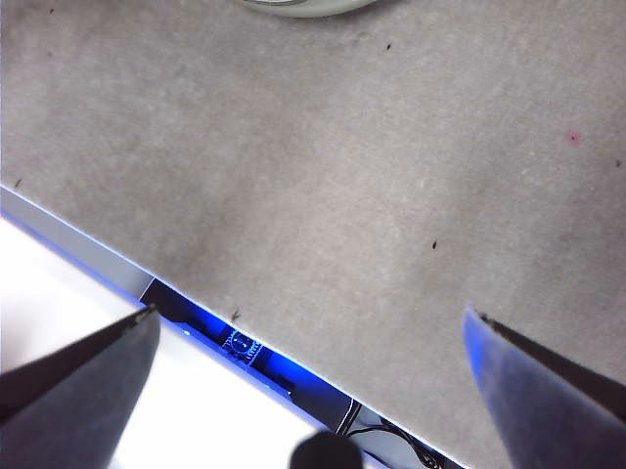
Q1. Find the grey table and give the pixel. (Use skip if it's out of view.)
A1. <372, 176>

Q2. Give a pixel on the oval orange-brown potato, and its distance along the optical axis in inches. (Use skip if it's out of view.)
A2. skip

